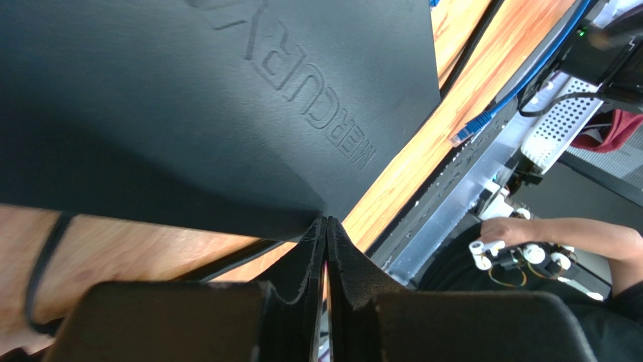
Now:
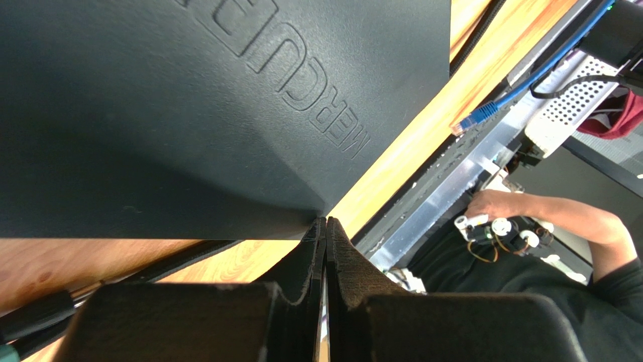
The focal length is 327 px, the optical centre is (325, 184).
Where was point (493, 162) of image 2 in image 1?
[492, 181]
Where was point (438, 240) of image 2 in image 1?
[446, 260]
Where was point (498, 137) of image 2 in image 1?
[494, 156]
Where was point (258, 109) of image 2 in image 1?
[291, 130]
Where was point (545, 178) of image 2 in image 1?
[550, 197]
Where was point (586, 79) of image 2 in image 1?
[571, 96]
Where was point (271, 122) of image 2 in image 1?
[299, 140]
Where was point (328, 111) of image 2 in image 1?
[340, 129]
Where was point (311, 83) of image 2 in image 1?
[327, 106]
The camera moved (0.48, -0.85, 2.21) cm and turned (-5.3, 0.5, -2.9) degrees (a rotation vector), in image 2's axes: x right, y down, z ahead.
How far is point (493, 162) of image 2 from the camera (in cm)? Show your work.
In image 1: (492, 181)
Lens distortion: small
Corrected for the turn = (492, 181) rotated by (5.3, -0.5, 2.9) degrees = (490, 159)
Parallax in x = 490 − 493 = -3 px, too small to triangulate
Estimated depth ≈ 87.4 cm
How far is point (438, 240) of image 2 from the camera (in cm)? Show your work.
In image 1: (446, 260)
Lens distortion: small
Corrected for the turn = (446, 260) rotated by (5.3, -0.5, 2.9) degrees = (438, 234)
Parallax in y = 234 − 240 = -6 px, too small to triangulate
Estimated depth ≈ 91.3 cm
